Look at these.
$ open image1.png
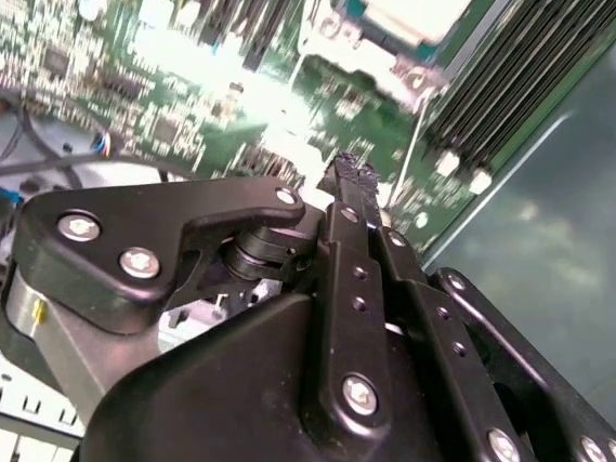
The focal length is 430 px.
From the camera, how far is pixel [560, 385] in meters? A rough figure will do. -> 0.10
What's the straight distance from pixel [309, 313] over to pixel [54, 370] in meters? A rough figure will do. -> 0.05
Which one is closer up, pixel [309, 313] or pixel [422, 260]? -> pixel [309, 313]
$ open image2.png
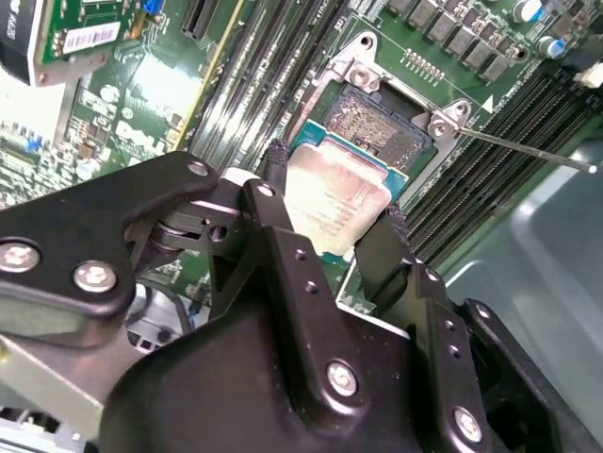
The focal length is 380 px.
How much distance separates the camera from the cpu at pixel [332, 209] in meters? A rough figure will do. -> 0.15
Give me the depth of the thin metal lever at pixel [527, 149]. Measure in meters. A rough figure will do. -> 0.14
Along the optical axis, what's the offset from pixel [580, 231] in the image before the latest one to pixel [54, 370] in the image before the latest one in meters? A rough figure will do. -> -0.12
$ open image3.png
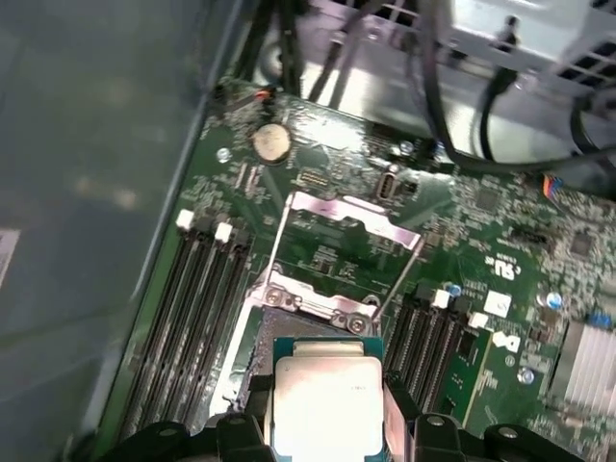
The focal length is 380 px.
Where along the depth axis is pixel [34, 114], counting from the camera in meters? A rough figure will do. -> 0.10
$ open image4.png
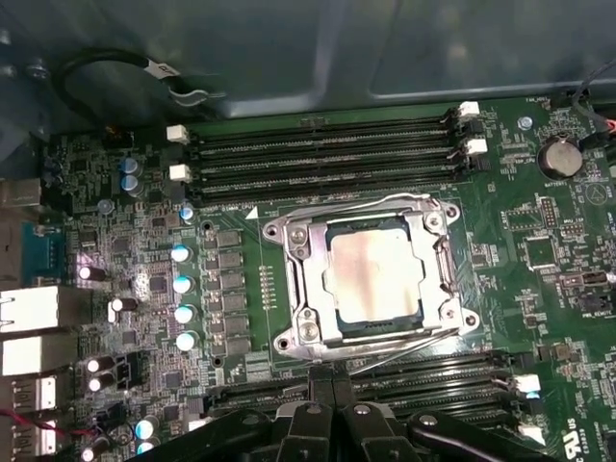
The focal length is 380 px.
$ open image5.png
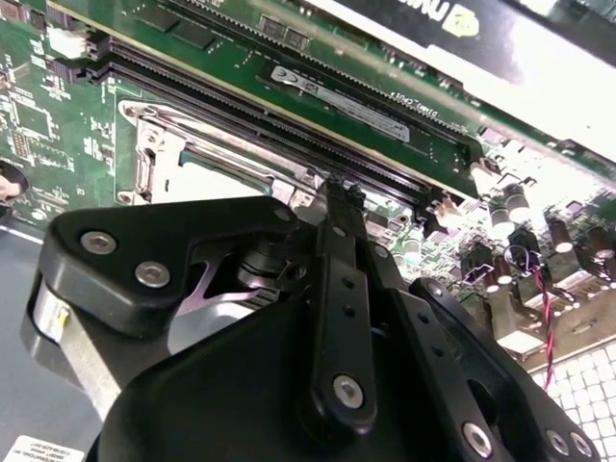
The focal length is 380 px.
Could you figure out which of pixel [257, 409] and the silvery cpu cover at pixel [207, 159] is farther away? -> silvery cpu cover at pixel [207, 159]
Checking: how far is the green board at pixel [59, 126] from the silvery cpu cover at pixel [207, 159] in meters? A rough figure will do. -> 0.07
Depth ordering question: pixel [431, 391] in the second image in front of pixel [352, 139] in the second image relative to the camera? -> yes
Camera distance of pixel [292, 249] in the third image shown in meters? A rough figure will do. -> 0.21
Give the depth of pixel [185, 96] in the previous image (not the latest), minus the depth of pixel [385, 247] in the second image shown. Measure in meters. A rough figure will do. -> 0.04
